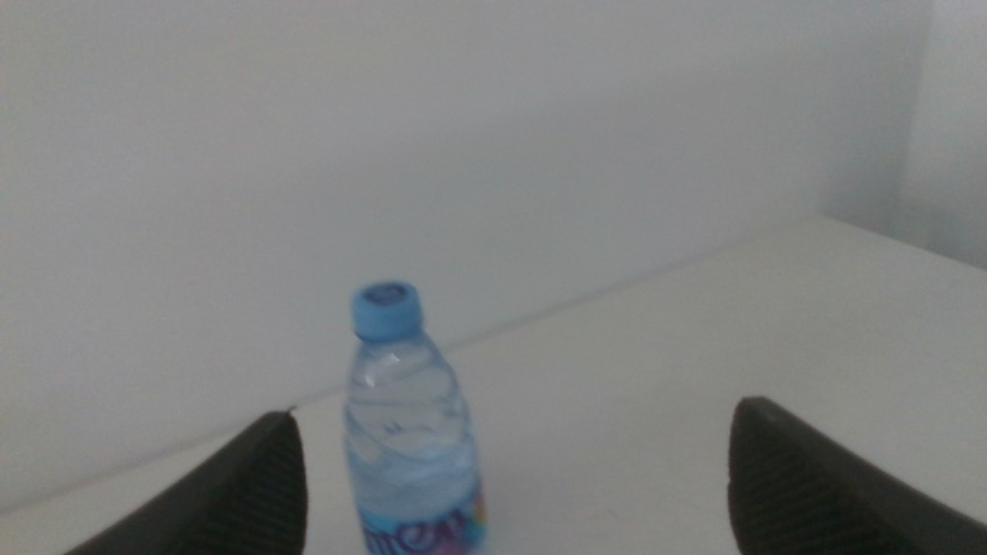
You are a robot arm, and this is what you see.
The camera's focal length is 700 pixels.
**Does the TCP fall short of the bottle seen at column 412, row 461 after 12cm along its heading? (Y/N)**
Y.

